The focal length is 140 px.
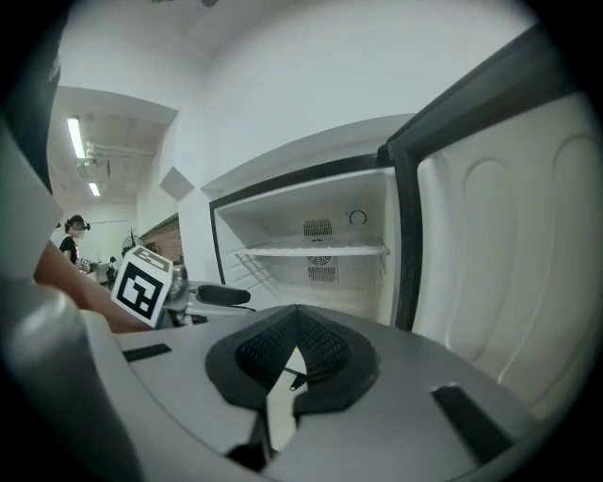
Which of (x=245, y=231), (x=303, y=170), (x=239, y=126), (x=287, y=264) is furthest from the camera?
(x=239, y=126)

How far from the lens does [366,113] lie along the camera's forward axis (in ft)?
1.15

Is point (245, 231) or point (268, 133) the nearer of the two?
point (245, 231)

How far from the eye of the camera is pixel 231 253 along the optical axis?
0.35 metres

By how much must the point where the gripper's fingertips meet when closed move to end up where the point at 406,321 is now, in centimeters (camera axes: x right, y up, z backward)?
(11.6, -3.4, -0.9)

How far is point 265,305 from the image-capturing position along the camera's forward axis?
45.6 centimetres

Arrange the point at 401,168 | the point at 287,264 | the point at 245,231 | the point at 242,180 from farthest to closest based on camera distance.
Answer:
the point at 242,180 > the point at 287,264 > the point at 245,231 > the point at 401,168

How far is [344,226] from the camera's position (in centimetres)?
39.3

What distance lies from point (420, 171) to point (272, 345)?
0.520 feet

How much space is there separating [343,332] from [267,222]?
45.6cm

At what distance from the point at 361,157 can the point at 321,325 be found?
0.20 m

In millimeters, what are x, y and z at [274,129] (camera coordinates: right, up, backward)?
(-111, 451, -504)

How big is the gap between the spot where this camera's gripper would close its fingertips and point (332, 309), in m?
0.40

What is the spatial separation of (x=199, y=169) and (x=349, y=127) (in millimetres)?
934

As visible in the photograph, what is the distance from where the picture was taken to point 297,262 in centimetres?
47.6

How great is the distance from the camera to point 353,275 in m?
0.40

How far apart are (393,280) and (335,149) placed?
582mm

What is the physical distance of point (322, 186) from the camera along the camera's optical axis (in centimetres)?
21.2

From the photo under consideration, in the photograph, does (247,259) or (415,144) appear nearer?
(415,144)

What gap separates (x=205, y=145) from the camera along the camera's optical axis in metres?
0.73

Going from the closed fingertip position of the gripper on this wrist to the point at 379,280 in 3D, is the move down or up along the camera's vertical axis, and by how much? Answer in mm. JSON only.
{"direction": "down", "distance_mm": 58}

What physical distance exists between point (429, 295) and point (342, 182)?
0.17 meters

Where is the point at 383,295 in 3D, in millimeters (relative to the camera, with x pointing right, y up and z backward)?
(169, -118, -257)

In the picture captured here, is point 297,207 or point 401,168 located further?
point 297,207

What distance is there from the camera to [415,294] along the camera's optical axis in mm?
107

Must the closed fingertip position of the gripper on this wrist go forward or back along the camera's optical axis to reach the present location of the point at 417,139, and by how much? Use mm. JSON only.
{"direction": "back", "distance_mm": 26}

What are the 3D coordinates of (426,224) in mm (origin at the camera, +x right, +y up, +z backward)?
(95, 10, -87)
